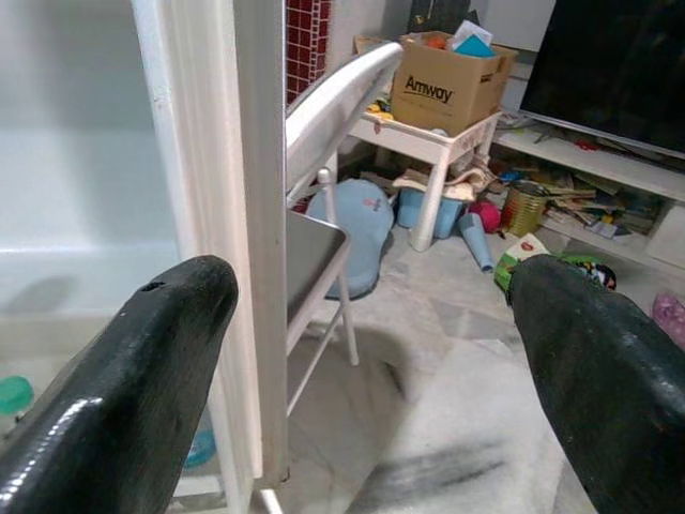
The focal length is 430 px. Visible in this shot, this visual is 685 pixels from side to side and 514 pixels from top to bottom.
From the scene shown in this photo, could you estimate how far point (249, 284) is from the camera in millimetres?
327

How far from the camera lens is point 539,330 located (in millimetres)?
89

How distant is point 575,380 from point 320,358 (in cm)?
101.7

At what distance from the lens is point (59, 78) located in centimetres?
27.8

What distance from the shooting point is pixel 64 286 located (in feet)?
1.06

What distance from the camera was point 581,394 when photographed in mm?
73

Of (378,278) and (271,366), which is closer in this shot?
(271,366)

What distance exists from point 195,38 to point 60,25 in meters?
0.11

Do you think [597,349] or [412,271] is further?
[412,271]

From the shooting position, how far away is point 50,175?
31.1cm

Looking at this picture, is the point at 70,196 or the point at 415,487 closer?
the point at 70,196

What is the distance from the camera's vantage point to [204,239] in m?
0.26

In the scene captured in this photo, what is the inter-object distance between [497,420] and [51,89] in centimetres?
98.7

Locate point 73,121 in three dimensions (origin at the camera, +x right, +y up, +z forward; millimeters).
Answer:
(-181, 89, 292)

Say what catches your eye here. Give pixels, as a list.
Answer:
- white folding chair (332,108)

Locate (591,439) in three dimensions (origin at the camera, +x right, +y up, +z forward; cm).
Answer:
(4.1, -3.0, 7.1)

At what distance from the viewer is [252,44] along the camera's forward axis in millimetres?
236
